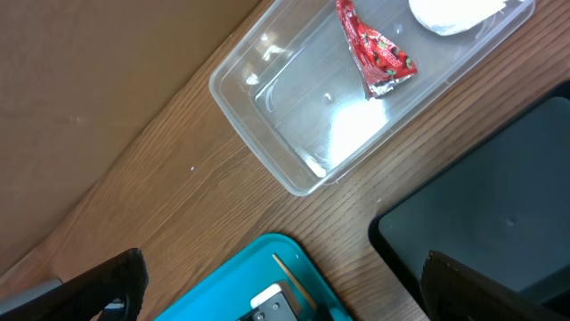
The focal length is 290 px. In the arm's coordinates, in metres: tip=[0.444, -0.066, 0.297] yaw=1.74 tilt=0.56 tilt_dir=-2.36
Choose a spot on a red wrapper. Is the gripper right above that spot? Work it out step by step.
Red wrapper: pixel (386, 66)
Spot straight below the gripper: (362, 189)
Error right in the image ≈ 0.032 m
Error up in the image ≈ 0.156 m
Image right, in the arm's axes = (cos(yaw), sin(yaw)) = (cos(1.74), sin(1.74)) = (-0.168, 0.986)
Image up, in the arm's axes = (-sin(yaw), cos(yaw)) = (-0.986, -0.168)
Move = error right × image right + error up × image up = 0.032 × (-0.168, 0.986) + 0.156 × (-0.986, -0.168) = (-0.159, 0.005) m
Goal = tip + move = (0.444, -0.066) + (-0.159, 0.005) = (0.285, -0.061) m
Length of the move = √((-0.159)² + 0.005²) = 0.159 m
Lined up (within 0.02 m)? 0.159 ≥ 0.02, so no
